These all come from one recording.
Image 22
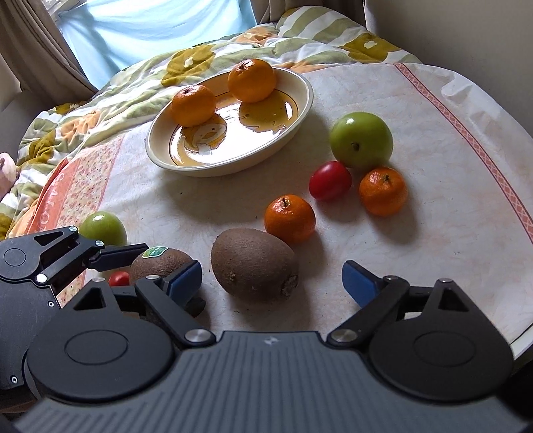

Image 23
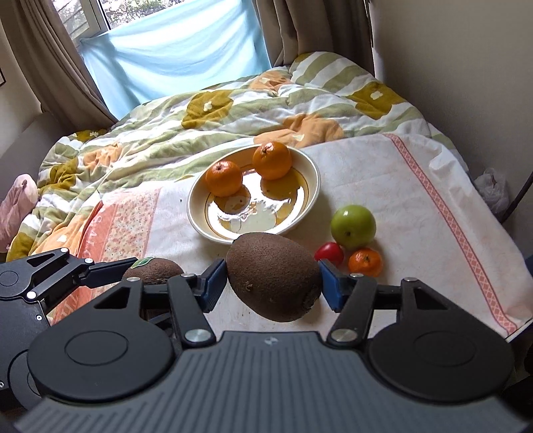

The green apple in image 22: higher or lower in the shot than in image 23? higher
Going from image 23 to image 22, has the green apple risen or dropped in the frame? risen
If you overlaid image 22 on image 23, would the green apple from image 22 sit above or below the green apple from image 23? above
